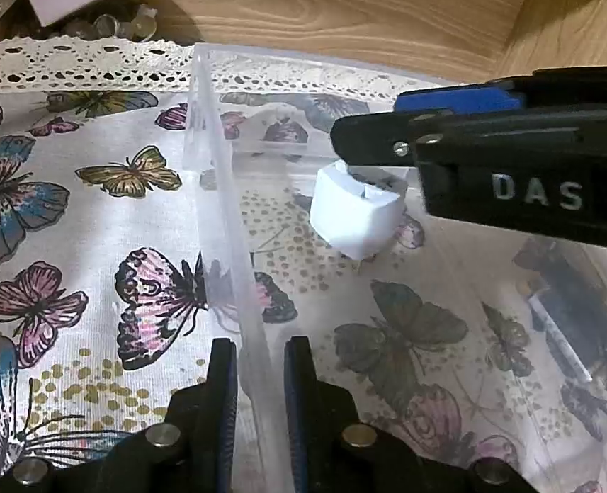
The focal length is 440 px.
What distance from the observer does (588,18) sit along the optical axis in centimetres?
34.4

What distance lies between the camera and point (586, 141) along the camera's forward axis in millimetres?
68

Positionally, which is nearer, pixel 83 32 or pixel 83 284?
pixel 83 284

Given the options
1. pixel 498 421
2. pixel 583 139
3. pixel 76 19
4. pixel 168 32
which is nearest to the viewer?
pixel 583 139

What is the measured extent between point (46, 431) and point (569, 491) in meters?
0.236

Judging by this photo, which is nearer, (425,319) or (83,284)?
(83,284)

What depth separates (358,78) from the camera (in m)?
0.216

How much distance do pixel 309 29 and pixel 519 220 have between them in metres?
0.366

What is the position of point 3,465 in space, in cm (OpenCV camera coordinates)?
(-10.2, 7.7, 11.0)

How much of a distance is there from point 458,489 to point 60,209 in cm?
20.4

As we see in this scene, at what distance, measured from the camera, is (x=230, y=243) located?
127 millimetres

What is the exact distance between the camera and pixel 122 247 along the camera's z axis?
189 mm

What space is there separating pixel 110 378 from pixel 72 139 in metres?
0.148

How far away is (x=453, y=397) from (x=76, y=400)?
16.1cm

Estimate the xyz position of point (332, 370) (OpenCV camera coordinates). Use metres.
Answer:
(0.013, 0.053, 0.181)

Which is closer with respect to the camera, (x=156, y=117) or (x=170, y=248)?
(x=170, y=248)

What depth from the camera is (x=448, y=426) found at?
6.91 inches

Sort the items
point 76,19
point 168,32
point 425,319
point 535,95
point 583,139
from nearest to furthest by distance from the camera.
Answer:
point 583,139, point 535,95, point 425,319, point 76,19, point 168,32

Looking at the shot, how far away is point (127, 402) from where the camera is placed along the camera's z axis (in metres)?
0.143

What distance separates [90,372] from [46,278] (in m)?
0.051

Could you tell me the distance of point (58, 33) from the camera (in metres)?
0.233

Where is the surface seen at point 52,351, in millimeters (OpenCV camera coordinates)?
(-96, 41, 144)

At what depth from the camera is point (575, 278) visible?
26.9 centimetres
